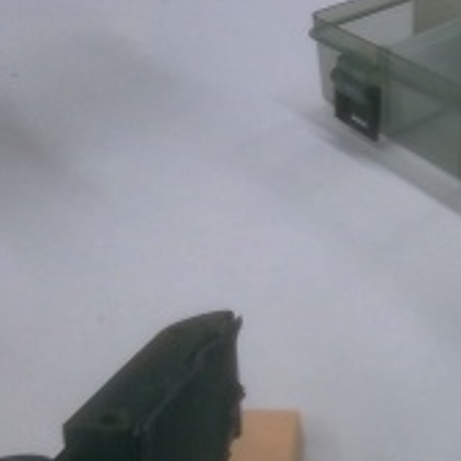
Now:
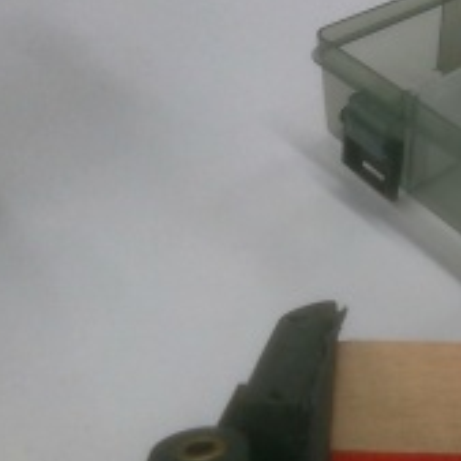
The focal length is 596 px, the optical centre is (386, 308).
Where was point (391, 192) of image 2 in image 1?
[373, 135]
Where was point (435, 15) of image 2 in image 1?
[409, 6]
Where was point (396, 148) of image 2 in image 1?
[375, 94]
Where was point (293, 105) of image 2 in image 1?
[295, 85]
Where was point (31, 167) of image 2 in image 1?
[84, 133]
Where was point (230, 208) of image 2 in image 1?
[245, 155]
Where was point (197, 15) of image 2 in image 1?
[217, 27]
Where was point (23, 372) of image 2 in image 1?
[81, 264]
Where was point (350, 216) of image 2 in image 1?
[342, 157]
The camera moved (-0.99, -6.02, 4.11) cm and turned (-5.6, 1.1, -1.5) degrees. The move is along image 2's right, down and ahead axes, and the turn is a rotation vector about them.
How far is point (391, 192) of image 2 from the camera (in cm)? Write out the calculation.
Match in image 1: (373, 135)
Lens distortion: small
Corrected for the turn = (373, 135) rotated by (5.6, -1.1, 1.5) degrees = (366, 69)
Shift in y = 69 − 192 = -123 px
Pixels from centre = 69 − 308 = -239 px
Depth = (focal length × move down − pixels from centre × move ahead) / shift = (596 × (-6.02) − (-239) × 4.11) / (-123) = (-3587.92 − (-982.29)) / (-123) = -2605.63 / (-123) = 21.2 cm
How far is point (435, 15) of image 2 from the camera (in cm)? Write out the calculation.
Match in image 1: (409, 6)
Lens distortion: small
Corrected for the turn = (409, 6) rotated by (5.6, -1.1, 1.5) degrees = (408, -70)
Shift in y = -70 − 15 = -85 px
Pixels from centre = -70 − 308 = -378 px
Depth = (focal length × move down − pixels from centre × move ahead) / shift = (596 × (-6.02) − (-378) × 4.11) / (-85) = (-3587.92 − (-1553.58)) / (-85) = -2034.34 / (-85) = 23.9 cm
